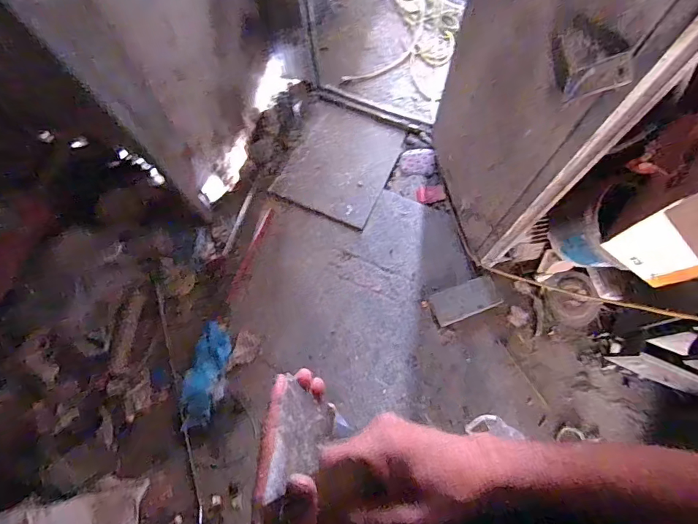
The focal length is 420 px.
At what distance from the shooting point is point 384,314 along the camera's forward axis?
154.0cm

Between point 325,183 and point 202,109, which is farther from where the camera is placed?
point 325,183

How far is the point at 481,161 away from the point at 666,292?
638 mm

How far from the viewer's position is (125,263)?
4.812 feet

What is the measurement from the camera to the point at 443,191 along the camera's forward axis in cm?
166.4

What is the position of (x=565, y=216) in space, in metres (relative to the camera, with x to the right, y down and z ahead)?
(0.681, -0.142, 1.327)

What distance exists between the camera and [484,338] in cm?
150.0

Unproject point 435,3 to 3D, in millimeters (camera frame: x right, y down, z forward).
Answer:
(416, -1238, 2028)

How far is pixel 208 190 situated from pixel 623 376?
1.59m

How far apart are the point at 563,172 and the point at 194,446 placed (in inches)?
54.67

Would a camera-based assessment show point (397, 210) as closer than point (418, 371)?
No

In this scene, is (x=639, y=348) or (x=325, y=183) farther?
(x=325, y=183)

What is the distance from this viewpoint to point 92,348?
143.6 centimetres

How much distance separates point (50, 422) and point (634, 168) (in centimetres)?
192.3

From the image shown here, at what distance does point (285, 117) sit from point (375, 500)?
168.2 cm

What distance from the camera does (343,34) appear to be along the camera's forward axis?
186.5cm

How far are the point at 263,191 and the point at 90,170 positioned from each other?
23.58 inches

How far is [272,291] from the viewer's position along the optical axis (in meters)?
1.60

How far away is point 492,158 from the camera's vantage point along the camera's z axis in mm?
1238

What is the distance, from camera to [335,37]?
186.0 cm

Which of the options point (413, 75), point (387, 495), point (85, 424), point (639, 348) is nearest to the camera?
point (387, 495)

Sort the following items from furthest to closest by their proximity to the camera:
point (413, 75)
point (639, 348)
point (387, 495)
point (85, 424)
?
point (413, 75) > point (85, 424) > point (639, 348) > point (387, 495)

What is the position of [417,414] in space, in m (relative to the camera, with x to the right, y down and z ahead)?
(0.234, 0.521, 1.417)
